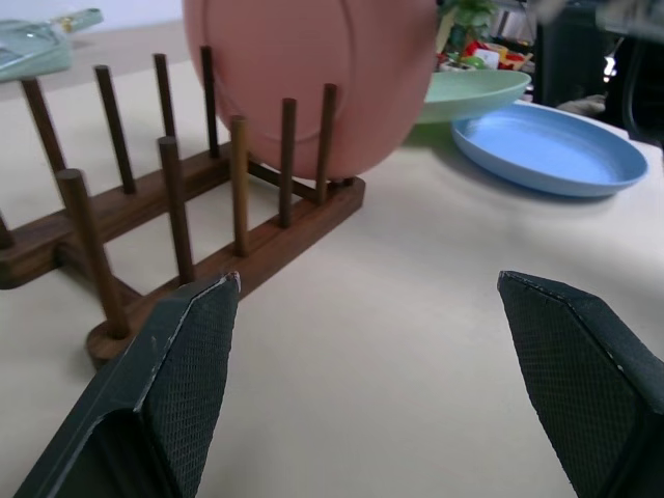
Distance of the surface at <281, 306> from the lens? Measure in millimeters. Roughly 224 mm from the viewpoint.
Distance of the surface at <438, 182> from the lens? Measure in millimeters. Roughly 355 mm from the viewpoint.
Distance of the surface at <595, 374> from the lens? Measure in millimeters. Roughly 66 mm from the viewpoint.
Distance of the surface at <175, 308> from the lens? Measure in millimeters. Roughly 74 mm from the viewpoint.
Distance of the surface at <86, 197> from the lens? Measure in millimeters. Roughly 130 mm from the viewpoint.
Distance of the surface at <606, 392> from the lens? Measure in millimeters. Roughly 64 mm from the viewpoint.
